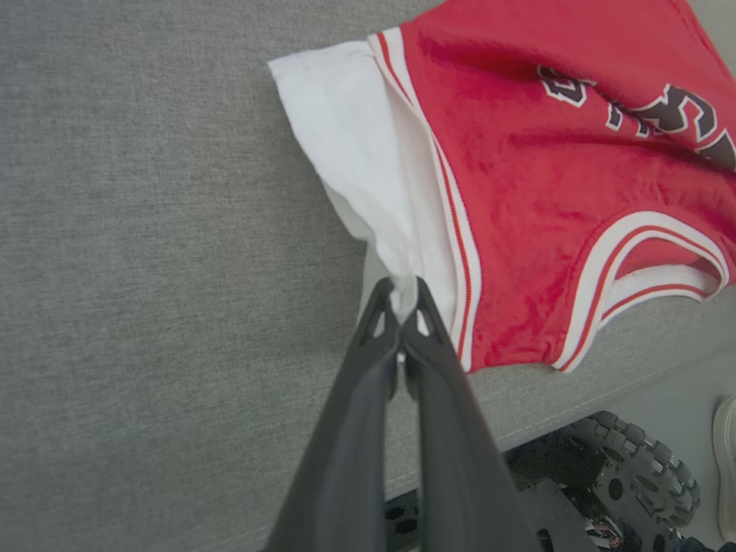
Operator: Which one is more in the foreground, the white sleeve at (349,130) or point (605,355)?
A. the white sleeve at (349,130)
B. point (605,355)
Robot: A
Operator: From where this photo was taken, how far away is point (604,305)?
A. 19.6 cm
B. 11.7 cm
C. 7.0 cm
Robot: A
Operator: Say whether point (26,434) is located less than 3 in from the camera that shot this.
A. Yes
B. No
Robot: B
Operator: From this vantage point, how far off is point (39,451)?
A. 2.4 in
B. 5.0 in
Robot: B
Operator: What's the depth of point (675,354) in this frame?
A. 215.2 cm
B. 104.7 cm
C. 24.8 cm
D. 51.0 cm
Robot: C
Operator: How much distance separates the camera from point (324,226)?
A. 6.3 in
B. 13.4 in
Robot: A
